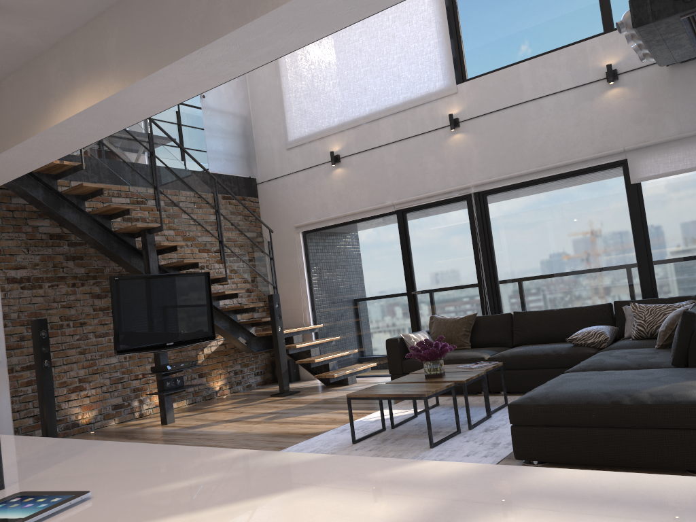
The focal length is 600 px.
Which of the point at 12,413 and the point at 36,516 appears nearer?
the point at 36,516

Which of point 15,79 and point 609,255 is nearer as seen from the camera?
point 15,79

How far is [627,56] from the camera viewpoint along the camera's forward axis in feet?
19.1

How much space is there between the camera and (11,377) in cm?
572

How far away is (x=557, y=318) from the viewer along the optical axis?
581 centimetres

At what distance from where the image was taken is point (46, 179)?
18.7 feet

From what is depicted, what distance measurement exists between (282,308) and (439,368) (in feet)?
14.3

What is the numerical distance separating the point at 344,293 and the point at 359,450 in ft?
13.3

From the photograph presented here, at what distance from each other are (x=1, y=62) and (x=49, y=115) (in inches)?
18.8

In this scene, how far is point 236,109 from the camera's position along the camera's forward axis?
855cm

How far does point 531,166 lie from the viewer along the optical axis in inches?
252

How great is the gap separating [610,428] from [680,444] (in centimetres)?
31

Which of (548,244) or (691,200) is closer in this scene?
(691,200)

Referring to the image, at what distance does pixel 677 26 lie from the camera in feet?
12.5

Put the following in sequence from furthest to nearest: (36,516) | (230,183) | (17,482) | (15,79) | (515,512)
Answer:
(230,183)
(15,79)
(17,482)
(36,516)
(515,512)

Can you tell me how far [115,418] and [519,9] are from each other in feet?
20.4

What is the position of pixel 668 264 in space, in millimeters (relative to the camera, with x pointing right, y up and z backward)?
(3061, 59, -5756)

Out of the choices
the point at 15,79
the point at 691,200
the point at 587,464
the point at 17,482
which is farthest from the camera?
the point at 691,200

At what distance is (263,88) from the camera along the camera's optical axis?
8.64 meters

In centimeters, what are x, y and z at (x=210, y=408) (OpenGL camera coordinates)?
(-156, -157, -685)

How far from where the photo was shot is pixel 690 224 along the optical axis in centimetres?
563

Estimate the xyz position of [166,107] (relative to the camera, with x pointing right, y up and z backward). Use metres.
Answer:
(-1.03, 0.92, -3.40)

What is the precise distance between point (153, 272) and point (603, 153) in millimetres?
4668
